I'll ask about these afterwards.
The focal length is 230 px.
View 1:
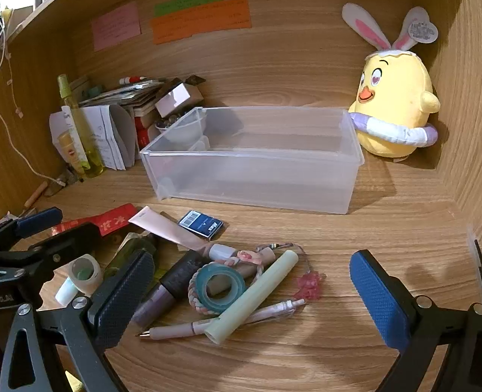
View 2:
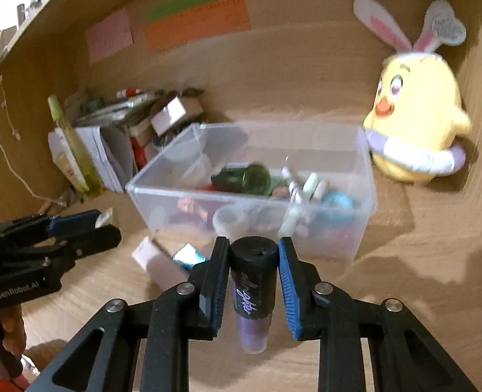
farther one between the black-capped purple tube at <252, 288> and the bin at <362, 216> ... the bin
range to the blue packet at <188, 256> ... 24.7 centimetres
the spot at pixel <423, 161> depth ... 18.7 centimetres
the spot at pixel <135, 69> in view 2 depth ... 39.7 centimetres
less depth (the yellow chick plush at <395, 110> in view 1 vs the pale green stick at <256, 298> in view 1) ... the pale green stick
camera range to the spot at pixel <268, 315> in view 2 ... 12.2 centimetres
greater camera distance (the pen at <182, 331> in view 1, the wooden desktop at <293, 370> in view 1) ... the pen
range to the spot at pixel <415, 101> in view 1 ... 22.7 centimetres
